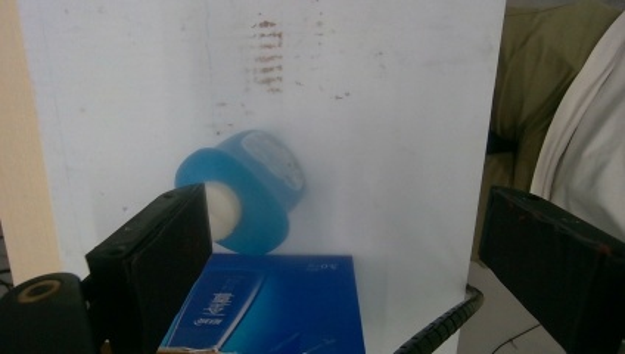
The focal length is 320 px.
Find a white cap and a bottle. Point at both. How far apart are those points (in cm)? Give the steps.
White cap: pixel (221, 201), depth ~ 17.4 cm
Bottle: pixel (248, 171), depth ~ 20.3 cm
Offset in the image plane ~ 1.9 cm
Depth offset = 20.3 - 17.4 = 2.9 cm
Straight-line distance = sqrt(offset in the image plane**2 + depth offset**2) = sqrt(1.9**2 + 2.9**2) = 3.5 cm
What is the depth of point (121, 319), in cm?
6.3
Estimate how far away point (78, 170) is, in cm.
37.6
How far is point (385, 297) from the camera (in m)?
0.39
